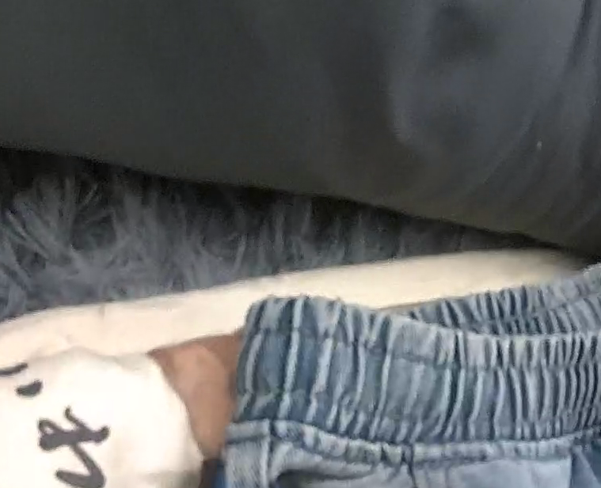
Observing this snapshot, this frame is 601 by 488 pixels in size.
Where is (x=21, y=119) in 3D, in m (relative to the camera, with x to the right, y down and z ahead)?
(-0.082, -0.040, 0.157)

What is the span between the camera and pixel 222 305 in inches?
7.74

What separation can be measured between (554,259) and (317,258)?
144 millimetres

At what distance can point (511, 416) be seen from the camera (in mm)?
159

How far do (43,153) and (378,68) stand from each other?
123 mm

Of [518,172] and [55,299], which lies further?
[518,172]

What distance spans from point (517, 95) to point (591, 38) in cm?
4.2

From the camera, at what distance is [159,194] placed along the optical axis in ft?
0.702

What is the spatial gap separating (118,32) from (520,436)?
16.1cm

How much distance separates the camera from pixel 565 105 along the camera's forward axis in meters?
0.202

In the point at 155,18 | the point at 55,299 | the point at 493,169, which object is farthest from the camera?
the point at 493,169

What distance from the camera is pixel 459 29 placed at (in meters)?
0.166

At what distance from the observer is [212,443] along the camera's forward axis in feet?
0.505

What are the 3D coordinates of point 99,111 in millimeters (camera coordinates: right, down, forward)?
(-58, -41, 161)

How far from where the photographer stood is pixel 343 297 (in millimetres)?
218

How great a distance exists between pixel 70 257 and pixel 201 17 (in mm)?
94

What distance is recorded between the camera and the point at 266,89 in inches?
6.53

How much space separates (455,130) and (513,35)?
0.040 m

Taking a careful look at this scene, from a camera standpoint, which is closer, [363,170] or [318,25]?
[318,25]

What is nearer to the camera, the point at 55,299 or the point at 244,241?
the point at 55,299

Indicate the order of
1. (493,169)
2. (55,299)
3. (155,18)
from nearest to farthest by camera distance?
(155,18), (55,299), (493,169)

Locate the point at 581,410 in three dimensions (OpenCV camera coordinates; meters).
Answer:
(0.092, 0.050, 0.165)

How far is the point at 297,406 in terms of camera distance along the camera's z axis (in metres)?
0.145
